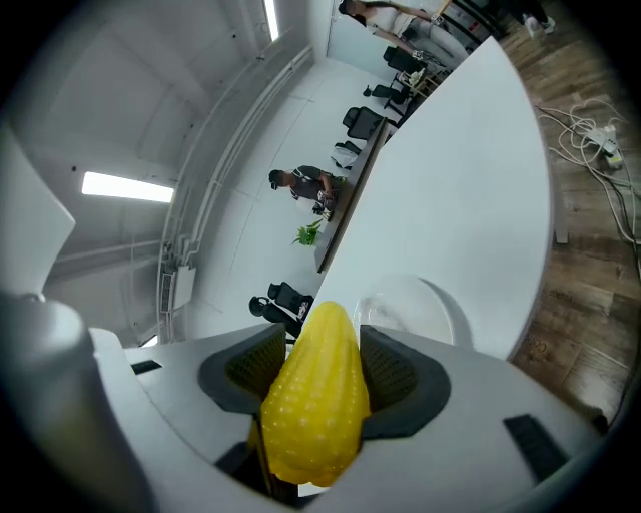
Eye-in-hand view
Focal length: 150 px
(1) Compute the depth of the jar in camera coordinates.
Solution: not in view
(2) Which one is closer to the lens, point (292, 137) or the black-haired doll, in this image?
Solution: black-haired doll not found
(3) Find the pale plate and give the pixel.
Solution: (426, 310)
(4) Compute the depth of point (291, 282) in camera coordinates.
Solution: approx. 3.23m
